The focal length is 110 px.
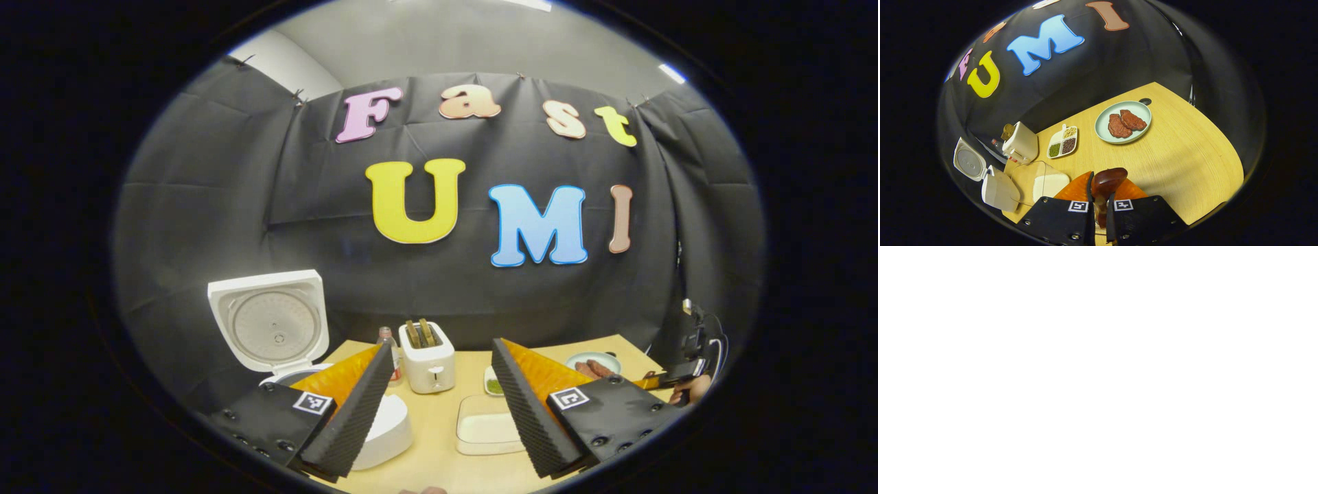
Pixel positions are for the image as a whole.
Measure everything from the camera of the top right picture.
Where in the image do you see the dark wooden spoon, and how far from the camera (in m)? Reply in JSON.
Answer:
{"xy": [1108, 178], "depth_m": 0.081}

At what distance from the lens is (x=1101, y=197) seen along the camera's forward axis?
83 millimetres

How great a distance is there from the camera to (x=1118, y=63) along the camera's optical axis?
43.0 cm

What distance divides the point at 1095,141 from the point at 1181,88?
64.6 centimetres

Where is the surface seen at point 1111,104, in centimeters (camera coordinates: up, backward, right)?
(11.0, -48.0, 4.9)

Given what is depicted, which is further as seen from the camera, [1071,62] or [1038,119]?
[1038,119]

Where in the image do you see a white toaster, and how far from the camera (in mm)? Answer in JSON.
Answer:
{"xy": [1023, 144], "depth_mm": 378}

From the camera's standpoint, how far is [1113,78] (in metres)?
0.477

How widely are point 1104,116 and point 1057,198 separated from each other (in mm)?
358

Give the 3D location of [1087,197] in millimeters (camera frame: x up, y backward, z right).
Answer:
(-72, -77, -11)

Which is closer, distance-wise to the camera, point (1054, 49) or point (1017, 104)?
point (1054, 49)

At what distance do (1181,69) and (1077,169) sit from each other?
77.4 cm

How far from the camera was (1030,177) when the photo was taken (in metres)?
0.335

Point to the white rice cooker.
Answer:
(997, 188)

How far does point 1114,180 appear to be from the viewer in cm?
8.0

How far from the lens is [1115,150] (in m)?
0.302

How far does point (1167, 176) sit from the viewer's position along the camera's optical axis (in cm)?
18.5

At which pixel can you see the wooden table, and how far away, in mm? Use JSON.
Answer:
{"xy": [1188, 153], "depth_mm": 193}

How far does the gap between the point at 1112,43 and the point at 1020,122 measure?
0.626 m

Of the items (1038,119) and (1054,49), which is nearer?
(1054,49)

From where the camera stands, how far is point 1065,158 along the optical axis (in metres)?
0.361
